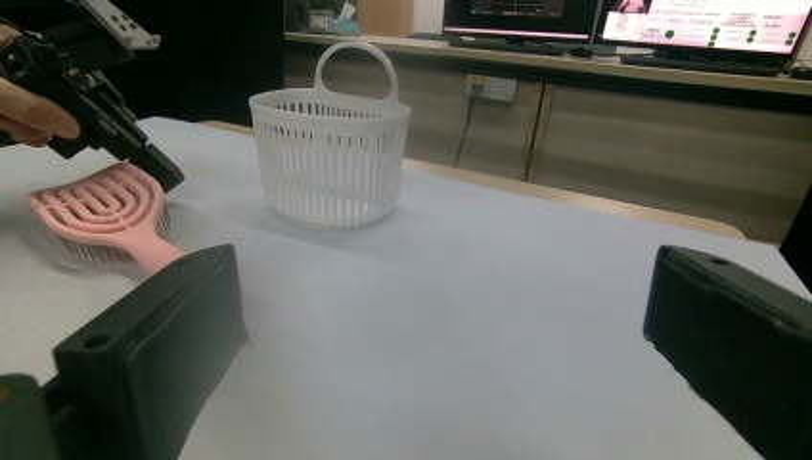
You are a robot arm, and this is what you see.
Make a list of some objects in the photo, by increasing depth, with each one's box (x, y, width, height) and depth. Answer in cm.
1. pink hair brush: [27, 163, 157, 113]; 29.0 cm
2. white plastic basket: [249, 42, 161, 184]; 31.9 cm
3. white power socket: [465, 75, 52, 27]; 142.4 cm

